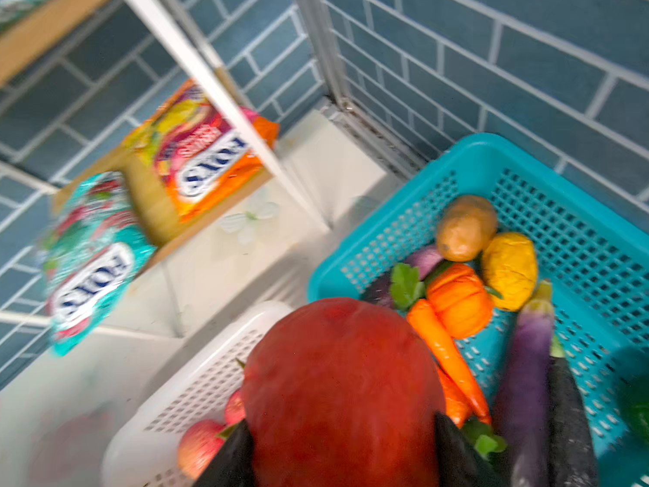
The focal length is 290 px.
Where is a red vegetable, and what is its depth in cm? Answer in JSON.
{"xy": [344, 397], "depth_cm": 7.5}
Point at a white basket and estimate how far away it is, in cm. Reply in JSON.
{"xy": [145, 482], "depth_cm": 32.5}
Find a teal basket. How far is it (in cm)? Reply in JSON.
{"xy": [642, 310], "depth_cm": 26.6}
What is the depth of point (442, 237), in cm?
32.7
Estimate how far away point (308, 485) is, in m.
0.070
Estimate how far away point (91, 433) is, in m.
0.462
